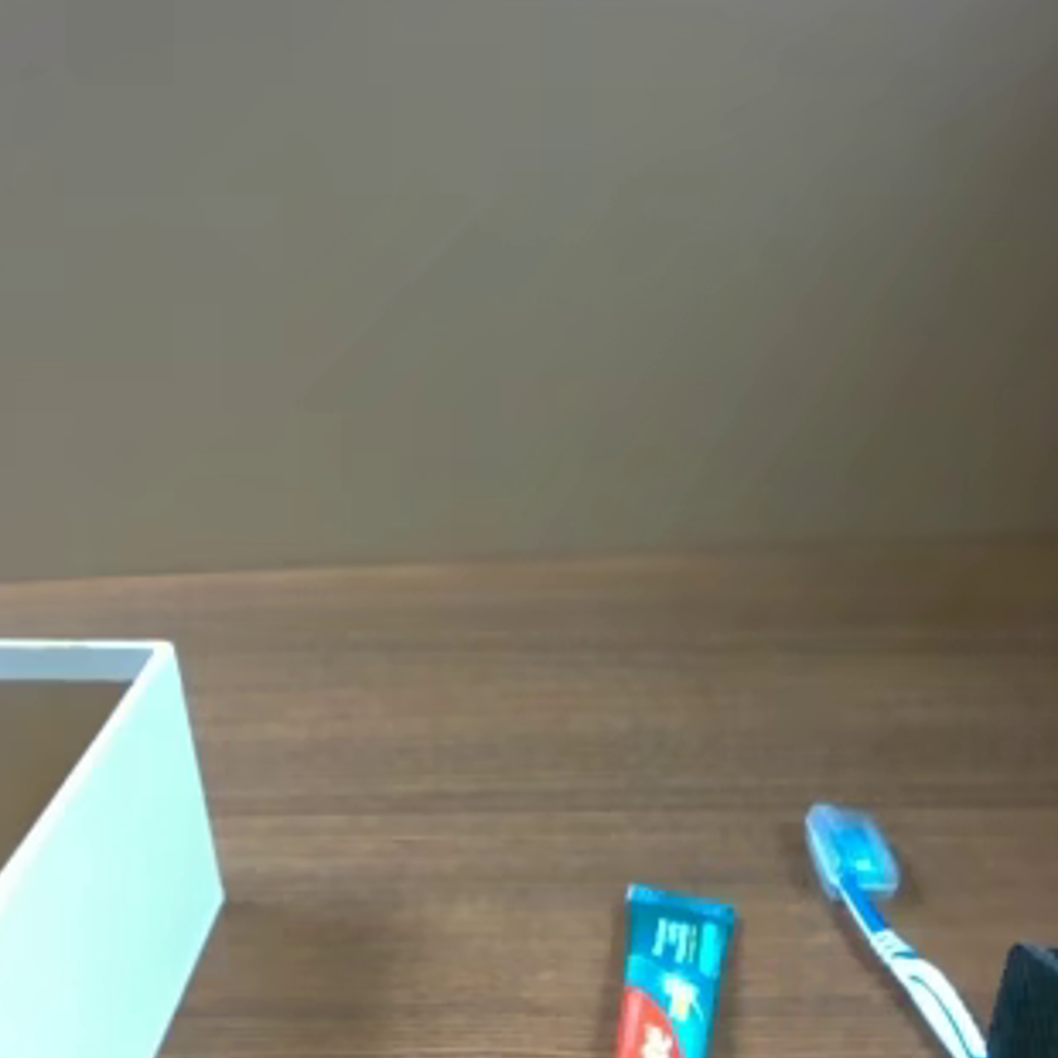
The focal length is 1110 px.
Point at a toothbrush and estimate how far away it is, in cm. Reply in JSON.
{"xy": [854, 861], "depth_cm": 37.3}
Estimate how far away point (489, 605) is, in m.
0.58
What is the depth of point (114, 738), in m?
0.29
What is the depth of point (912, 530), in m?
0.63
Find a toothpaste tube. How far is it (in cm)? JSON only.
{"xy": [680, 926], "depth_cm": 34.8}
